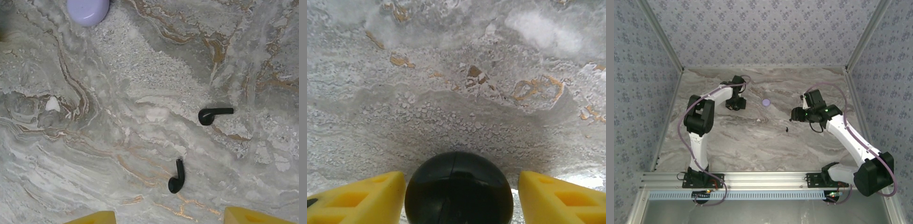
How much more forward travel do the fingers need to be level with the lilac round puck near (x=88, y=2)? A rough figure will do.
=> 9 inches.
The gripper should point straight at the lilac round puck near (x=88, y=2). How far must it move in each in-plane direction? A rough figure will do.
=> Left by 3 inches; up by 3 inches.
